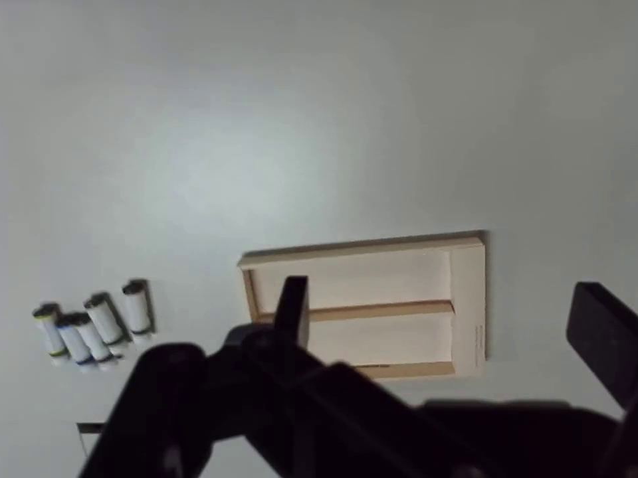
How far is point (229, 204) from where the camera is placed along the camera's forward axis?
1.872ft

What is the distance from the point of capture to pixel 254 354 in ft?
0.364

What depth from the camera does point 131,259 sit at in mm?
610

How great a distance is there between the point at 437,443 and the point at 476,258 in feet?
1.696

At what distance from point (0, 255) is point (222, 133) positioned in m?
0.322

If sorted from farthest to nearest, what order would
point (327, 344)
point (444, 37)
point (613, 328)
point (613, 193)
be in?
point (327, 344) → point (613, 193) → point (444, 37) → point (613, 328)

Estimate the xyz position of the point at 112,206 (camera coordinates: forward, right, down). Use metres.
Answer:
(0.583, -0.238, -0.037)

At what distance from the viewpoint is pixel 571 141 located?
512 mm

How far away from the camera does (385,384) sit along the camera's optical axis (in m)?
0.663

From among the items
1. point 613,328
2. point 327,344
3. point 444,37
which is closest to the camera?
point 613,328

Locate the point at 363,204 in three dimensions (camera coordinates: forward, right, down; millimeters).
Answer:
(558, 52, -39)

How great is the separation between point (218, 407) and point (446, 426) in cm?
5.5

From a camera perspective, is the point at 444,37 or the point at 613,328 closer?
the point at 613,328

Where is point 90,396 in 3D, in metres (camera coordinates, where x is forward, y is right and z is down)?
(0.699, -0.316, 0.219)

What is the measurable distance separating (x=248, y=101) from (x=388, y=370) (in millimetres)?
382

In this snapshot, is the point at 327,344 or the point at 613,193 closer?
the point at 613,193

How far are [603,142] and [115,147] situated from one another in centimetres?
53.3

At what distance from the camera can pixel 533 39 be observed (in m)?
0.475

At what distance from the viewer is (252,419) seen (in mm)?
117

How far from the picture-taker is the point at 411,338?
0.629m

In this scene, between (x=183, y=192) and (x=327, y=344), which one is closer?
(x=183, y=192)

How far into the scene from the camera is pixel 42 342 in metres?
0.668

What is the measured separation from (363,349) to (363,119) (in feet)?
0.983
